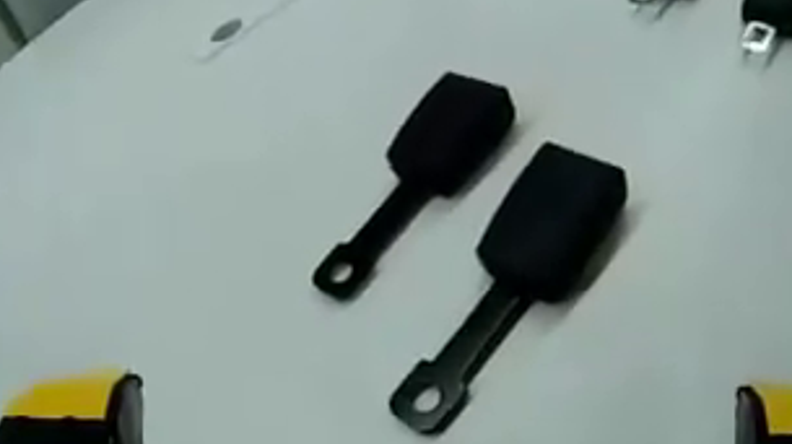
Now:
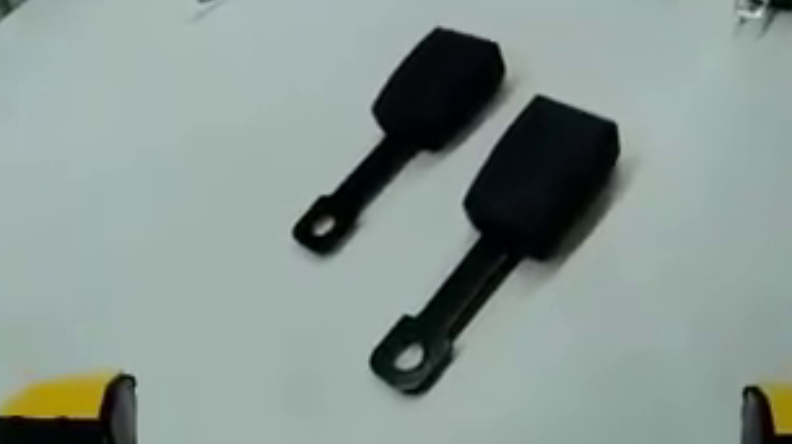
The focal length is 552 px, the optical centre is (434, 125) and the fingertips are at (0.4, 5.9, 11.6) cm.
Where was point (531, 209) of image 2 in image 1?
[542, 255]
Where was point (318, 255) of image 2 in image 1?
[337, 301]
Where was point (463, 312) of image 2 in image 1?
[477, 356]
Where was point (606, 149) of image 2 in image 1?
[613, 193]
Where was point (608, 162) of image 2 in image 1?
[616, 205]
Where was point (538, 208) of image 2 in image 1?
[549, 254]
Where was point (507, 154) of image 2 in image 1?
[518, 201]
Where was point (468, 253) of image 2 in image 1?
[482, 299]
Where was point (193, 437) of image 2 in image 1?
out of view
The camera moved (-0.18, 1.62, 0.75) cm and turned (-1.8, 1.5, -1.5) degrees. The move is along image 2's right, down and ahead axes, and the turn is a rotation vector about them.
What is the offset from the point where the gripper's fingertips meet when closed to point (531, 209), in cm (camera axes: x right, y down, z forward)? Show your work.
In image 1: (542, 255)
Lens distortion: too large to triangulate
Depth by eye: about 23.7 cm
Right of the camera = (x - centre x) * depth / focal length = (531 - 434) * 23.7 / 552 = 4.2 cm
Down from the camera = (y - centre y) * depth / focal length = (209 - 125) * 23.7 / 552 = 3.6 cm
From the fingertips = (right, down, depth) - fingertips = (4.2, 3.6, 23.7) - (0.4, 5.9, 11.6) = (3.8, -2.3, 12.1) cm
Is that point where the fingertips would close? no
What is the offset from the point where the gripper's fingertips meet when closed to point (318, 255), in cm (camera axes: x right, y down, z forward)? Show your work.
In image 1: (337, 301)
Lens distortion: too large to triangulate
Depth by eye: about 27.2 cm
Right of the camera: about -5.9 cm
Down from the camera: about 6.7 cm
From the fingertips = (right, down, depth) - fingertips = (-5.9, 6.7, 27.2) - (0.4, 5.9, 11.6) = (-6.3, 0.8, 15.6) cm
Is that point where the fingertips would close? no
